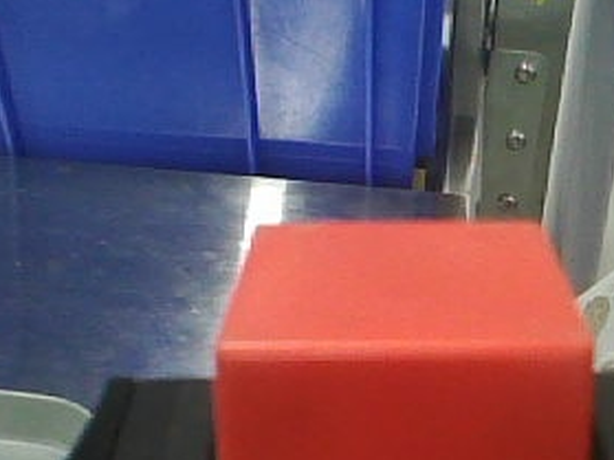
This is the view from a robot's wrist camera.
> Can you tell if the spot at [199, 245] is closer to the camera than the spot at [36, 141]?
yes
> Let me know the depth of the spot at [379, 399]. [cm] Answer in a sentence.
The distance from the camera to the spot at [379, 399] is 9.1 centimeters.
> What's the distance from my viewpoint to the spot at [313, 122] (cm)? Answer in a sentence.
From the lens, the spot at [313, 122] is about 57.7 centimeters away.
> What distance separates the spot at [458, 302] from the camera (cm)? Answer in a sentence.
The camera sees the spot at [458, 302] at a depth of 9.7 centimeters.
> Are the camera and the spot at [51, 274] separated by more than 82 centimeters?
no
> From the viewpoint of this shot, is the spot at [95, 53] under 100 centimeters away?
yes
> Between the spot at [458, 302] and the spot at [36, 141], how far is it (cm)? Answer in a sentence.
Measured in 3D, the distance from the spot at [36, 141] to the spot at [458, 302] is 54.4 centimeters.
